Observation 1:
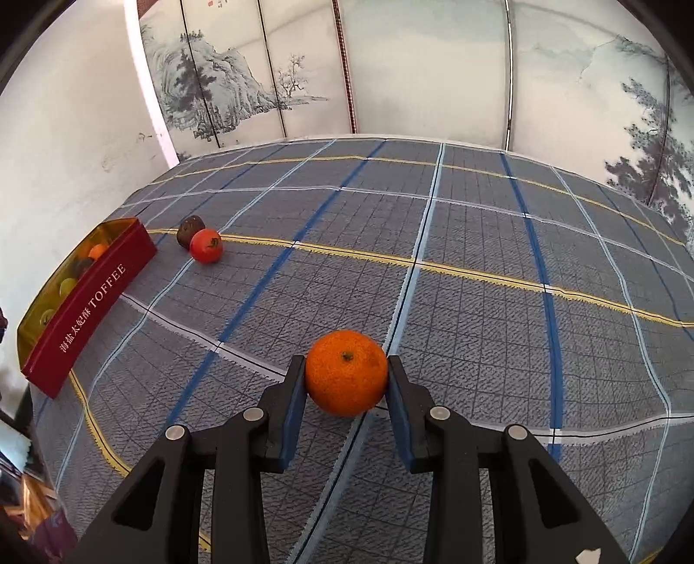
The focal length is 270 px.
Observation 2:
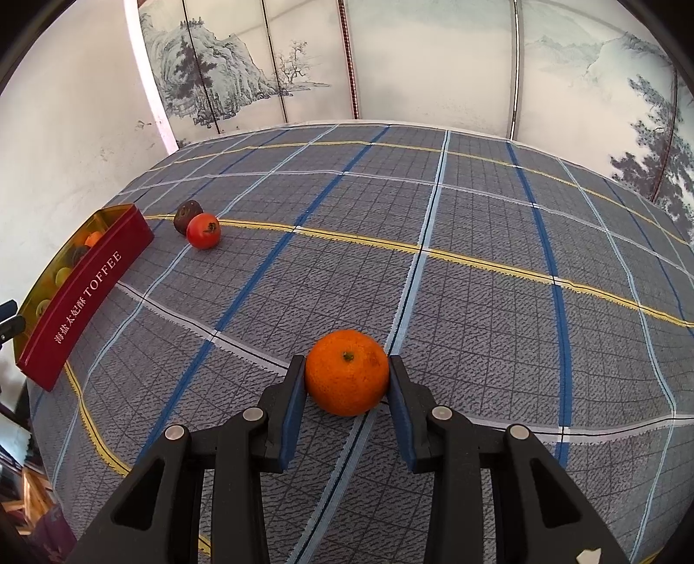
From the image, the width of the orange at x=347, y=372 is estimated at 3 centimeters.
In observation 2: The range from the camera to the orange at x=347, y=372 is 10 centimeters.
